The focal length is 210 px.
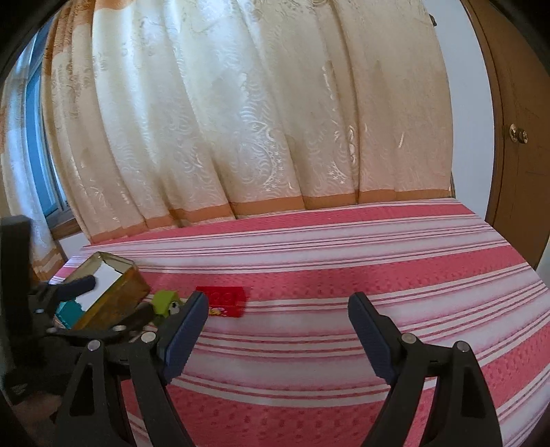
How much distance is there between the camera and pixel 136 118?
355mm

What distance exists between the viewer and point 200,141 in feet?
1.183

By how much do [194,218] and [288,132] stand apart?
28.0cm

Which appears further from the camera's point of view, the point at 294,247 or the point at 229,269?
the point at 294,247

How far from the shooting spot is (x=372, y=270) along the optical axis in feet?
0.810

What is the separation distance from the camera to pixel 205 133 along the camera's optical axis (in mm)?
362

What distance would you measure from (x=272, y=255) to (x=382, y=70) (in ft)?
1.235

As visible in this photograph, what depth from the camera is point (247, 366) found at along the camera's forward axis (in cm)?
16.6

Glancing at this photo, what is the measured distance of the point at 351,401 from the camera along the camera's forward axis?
0.120 metres

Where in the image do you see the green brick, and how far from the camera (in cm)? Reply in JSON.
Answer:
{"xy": [166, 302], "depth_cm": 21.3}

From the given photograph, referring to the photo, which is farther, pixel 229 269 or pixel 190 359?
pixel 229 269

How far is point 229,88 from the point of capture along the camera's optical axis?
0.303 m

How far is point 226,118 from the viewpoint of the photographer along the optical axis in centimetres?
34.1

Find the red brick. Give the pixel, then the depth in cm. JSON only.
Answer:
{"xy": [226, 299], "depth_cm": 22.1}

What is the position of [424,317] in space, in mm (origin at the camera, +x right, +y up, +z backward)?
(150, -83, -167)

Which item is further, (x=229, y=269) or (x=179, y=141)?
(x=179, y=141)

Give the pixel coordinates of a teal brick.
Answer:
(69, 311)

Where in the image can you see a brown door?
(516,137)

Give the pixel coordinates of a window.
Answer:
(38, 144)

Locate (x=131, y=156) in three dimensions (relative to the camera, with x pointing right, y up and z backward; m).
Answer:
(-0.327, 0.181, -0.363)

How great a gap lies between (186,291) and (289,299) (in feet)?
0.483

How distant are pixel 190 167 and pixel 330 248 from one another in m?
0.310
